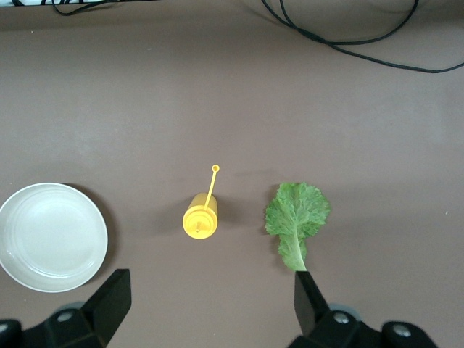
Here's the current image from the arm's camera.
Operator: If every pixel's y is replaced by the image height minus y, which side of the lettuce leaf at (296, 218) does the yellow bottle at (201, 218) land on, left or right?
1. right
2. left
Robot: 2
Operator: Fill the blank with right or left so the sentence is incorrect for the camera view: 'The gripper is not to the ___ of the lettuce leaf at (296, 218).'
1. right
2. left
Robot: 2
